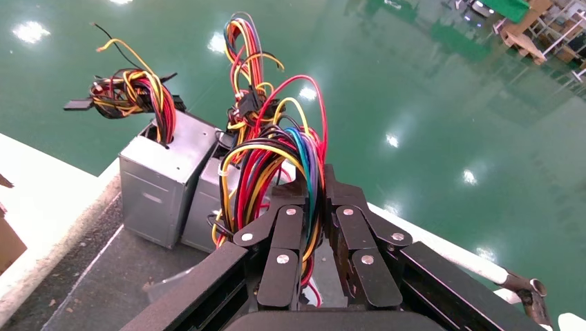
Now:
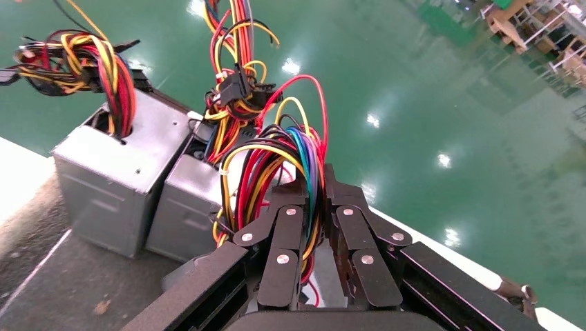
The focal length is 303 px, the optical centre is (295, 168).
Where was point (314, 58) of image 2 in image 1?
[328, 82]
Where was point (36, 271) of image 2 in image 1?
[99, 257]
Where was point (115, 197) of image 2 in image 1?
[161, 189]
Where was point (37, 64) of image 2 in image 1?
[104, 95]
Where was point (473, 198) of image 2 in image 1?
[500, 212]
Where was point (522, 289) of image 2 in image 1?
[530, 282]
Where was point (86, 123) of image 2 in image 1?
[141, 134]
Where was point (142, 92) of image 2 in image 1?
[179, 111]
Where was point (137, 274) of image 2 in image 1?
[175, 262]
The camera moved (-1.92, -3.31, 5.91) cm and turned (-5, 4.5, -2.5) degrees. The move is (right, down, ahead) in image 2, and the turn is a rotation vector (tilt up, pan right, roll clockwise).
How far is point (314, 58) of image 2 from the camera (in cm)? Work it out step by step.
In image 1: (328, 82)
Lens distortion: small
With the camera's turn undone = (328, 82) rotated by (5, -4.5, 2.5) degrees = (309, 54)
Parallax in x = 309 - 314 = -5 px, too small to triangulate
Estimated depth ≈ 194.2 cm
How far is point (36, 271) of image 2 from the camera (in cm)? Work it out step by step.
In image 1: (99, 257)
Lens distortion: small
With the camera's turn undone = (99, 257) rotated by (5, -4.5, 2.5) degrees = (65, 224)
Parallax in y = 224 - 271 = -47 px
Pixels from centre = 224 - 168 = 56 px
Depth = (focal length × move down - pixels from centre × move ahead) / parallax = (303 × (-3.31) - 56 × 5.91) / (-47) = (-1002.93 - 330.96) / (-47) = -1333.89 / (-47) = 28.4 cm
